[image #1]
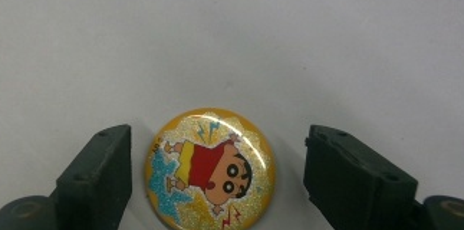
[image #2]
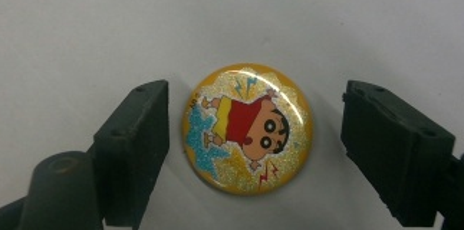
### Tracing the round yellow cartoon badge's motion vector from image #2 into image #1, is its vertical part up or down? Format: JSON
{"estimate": "down"}

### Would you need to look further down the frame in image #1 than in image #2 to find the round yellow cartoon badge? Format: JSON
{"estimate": "yes"}

